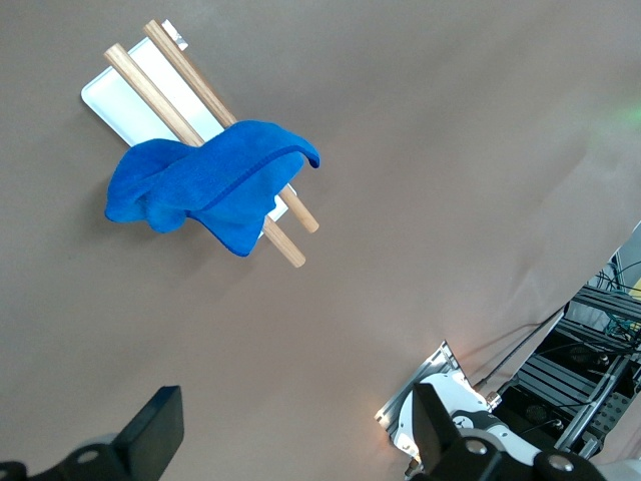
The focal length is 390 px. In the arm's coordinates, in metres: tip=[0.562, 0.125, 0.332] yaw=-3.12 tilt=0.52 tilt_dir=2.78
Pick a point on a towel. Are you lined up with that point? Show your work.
Towel: at (205, 182)
Going straight down, the gripper lands at: (178, 230)
Gap right in the picture ≈ 0.006 m
Gap up in the picture ≈ 0.070 m
Picture right, in the arm's axes = (cos(yaw), sin(yaw)) = (cos(-3.12), sin(-3.12)) = (-1.000, -0.022)
Picture up, in the arm's axes = (-sin(yaw), cos(yaw)) = (0.022, -1.000)
Move = gap right × picture right + gap up × picture up = 0.006 × (-1.000, -0.022) + 0.070 × (0.022, -1.000) = (-0.004, -0.070) m
Goal = tip + move = (0.562, 0.125) + (-0.004, -0.070) = (0.558, 0.055) m
Length of the move = √((-0.004)² + (-0.070)²) = 0.070 m
Lined up (within 0.02 m)? 0.070 ≥ 0.02, so no
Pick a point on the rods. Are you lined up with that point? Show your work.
Rods: at (174, 65)
Going straight down, the gripper lands at: (178, 230)
Gap right in the picture ≈ -0.001 m
Gap up in the picture ≈ 0.161 m
Picture right, in the arm's axes = (cos(yaw), sin(yaw)) = (cos(-3.12), sin(-3.12)) = (-1.000, -0.022)
Picture up, in the arm's axes = (-sin(yaw), cos(yaw)) = (0.022, -1.000)
Move = gap right × picture right + gap up × picture up = -0.001 × (-1.000, -0.022) + 0.161 × (0.022, -1.000) = (0.005, -0.161) m
Goal = tip + move = (0.562, 0.125) + (0.005, -0.161) = (0.567, -0.036) m
Length of the move = √(0.005² + (-0.161)²) = 0.161 m
Lined up (within 0.02 m)? 0.161 ≥ 0.02, so no
